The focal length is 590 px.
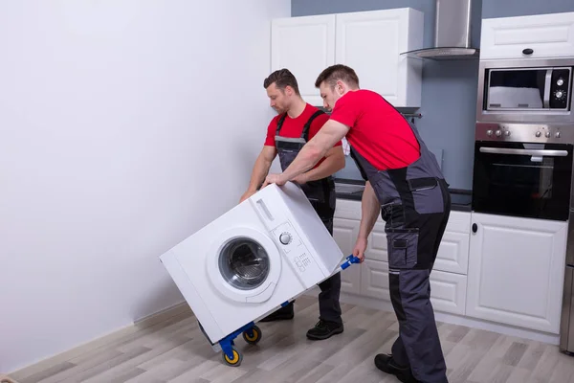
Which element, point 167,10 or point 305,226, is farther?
point 167,10

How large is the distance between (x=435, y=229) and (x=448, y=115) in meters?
1.63

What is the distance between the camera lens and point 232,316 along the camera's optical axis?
296cm

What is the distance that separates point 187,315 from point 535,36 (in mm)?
2665

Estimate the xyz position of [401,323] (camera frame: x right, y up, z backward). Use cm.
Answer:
(52, -60, -272)

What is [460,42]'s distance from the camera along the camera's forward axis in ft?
12.3

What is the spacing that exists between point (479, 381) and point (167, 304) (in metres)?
1.95

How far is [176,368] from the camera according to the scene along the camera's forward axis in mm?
3051

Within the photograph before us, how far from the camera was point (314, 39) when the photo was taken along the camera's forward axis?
4.20m

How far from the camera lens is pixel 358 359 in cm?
317

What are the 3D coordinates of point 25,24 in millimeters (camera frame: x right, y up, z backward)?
(-1227, 783, -2789)

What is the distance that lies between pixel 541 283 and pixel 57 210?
2671mm

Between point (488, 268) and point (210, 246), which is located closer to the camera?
point (210, 246)

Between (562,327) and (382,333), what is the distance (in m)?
1.00

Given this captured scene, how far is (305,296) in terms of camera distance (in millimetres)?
4250

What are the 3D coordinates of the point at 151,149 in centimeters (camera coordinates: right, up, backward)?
(-80, 25, -353)

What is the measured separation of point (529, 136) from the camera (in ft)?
10.9

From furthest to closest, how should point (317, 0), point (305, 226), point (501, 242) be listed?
point (317, 0) > point (501, 242) > point (305, 226)

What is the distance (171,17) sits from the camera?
3.59 metres

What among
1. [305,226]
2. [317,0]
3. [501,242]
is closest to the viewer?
[305,226]

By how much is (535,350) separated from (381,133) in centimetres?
166

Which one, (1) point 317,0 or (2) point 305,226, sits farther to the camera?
(1) point 317,0

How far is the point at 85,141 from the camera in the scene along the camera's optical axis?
10.3 feet
